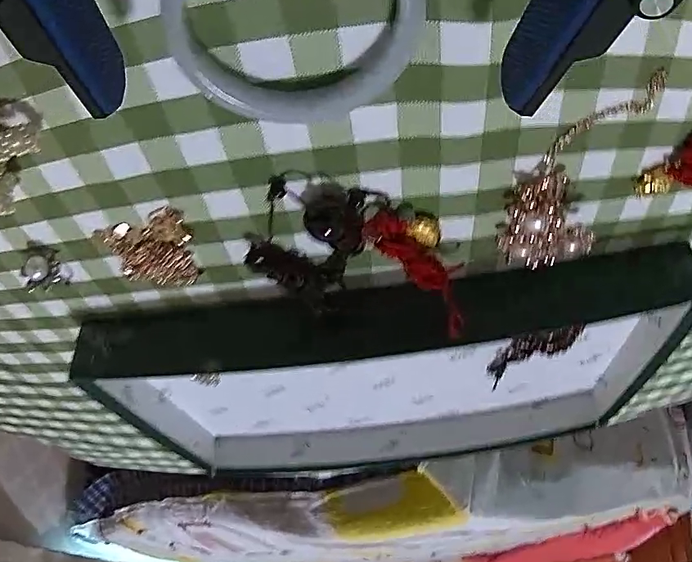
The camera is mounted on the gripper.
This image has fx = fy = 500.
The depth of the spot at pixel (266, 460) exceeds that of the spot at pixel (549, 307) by 18.7 cm.
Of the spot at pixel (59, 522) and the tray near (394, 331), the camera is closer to the tray near (394, 331).
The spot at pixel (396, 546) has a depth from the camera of 85.6 cm.
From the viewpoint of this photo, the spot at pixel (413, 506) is 60.5 cm away.
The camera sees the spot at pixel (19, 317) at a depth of 24.6 cm.
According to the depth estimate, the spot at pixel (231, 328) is 23.1 cm from the camera.
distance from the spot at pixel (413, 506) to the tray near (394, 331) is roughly 47.7 cm
